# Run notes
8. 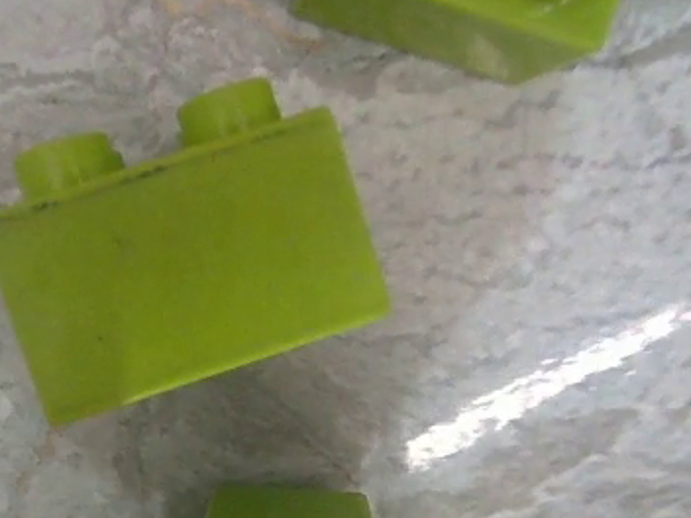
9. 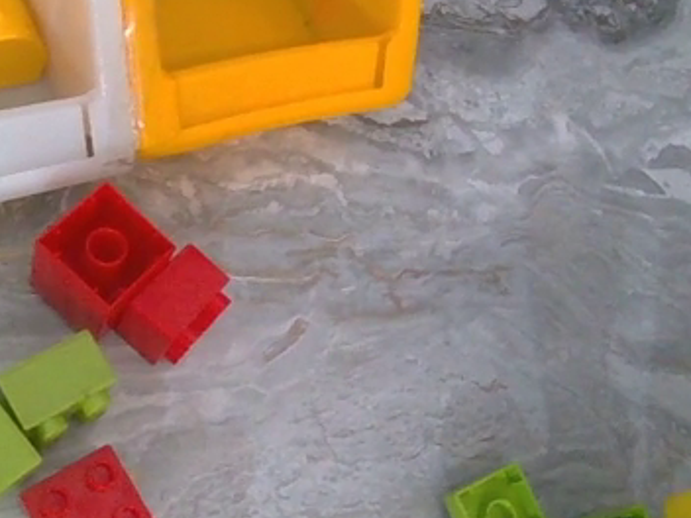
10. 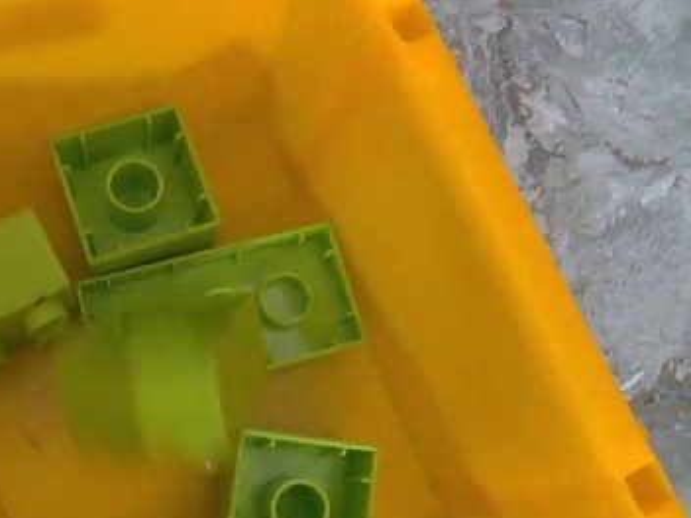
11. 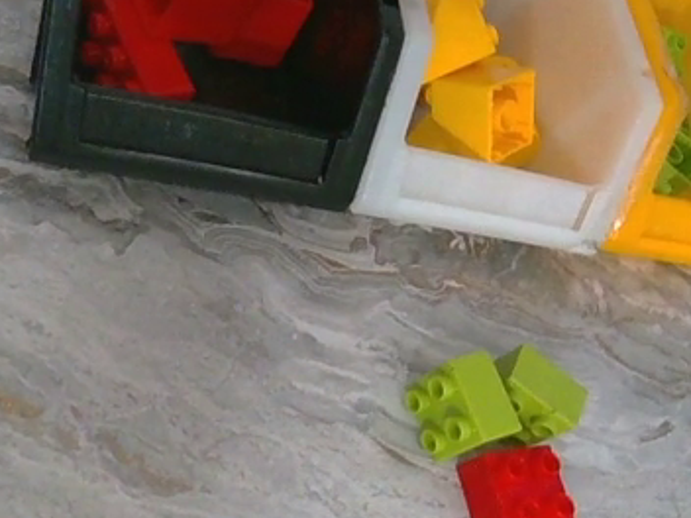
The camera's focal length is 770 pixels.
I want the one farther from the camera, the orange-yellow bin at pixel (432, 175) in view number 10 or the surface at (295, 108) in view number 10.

surface at (295, 108) in view number 10

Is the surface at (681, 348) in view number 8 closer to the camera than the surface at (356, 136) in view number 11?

yep

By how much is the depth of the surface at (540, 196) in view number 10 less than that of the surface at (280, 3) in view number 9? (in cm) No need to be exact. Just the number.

12

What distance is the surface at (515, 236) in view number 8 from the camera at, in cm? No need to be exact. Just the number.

10

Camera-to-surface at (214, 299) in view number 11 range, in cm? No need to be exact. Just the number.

29

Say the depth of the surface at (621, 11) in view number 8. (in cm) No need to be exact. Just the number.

11

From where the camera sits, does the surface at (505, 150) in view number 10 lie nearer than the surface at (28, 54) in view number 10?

nope

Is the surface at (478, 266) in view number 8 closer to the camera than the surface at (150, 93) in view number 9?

yep

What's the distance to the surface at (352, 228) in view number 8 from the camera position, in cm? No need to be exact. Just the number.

7

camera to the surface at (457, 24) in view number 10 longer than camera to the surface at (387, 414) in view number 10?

yep

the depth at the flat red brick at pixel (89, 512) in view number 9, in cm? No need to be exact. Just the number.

22

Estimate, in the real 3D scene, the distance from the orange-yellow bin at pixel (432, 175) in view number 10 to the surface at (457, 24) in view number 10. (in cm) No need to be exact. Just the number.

11

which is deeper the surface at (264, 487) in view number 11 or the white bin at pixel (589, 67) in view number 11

white bin at pixel (589, 67) in view number 11

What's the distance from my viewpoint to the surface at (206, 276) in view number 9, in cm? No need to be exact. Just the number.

26

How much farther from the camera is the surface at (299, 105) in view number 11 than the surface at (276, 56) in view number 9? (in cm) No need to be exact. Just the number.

5

